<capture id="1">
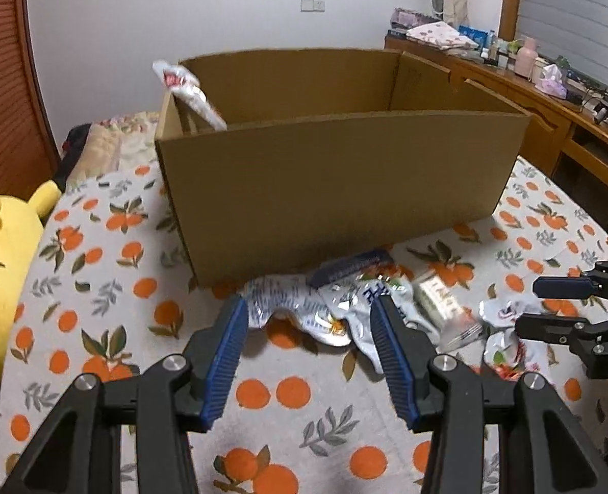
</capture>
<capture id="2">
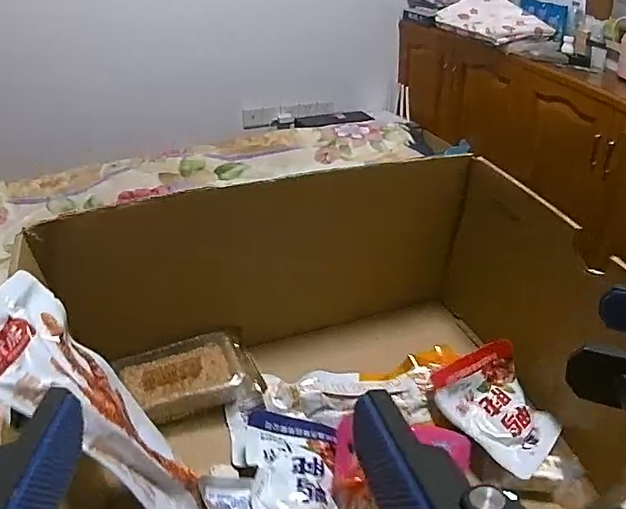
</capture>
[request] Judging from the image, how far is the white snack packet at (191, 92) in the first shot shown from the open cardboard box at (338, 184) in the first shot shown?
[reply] 162 millimeters
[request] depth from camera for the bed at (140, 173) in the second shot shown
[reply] 1194 millimeters
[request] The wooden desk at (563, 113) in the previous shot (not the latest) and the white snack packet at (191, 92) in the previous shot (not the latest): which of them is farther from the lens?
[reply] the wooden desk
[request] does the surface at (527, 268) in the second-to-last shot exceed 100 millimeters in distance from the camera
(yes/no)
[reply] yes
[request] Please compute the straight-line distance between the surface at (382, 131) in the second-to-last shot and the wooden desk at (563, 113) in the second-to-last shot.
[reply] 1345 millimeters
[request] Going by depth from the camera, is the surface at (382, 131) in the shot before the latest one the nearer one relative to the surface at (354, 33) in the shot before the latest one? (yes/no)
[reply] yes
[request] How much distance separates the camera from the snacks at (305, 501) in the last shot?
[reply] 221 millimeters
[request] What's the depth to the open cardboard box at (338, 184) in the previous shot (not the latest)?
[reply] 196 millimeters
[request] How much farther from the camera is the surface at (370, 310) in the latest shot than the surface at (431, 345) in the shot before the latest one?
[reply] 292 millimeters
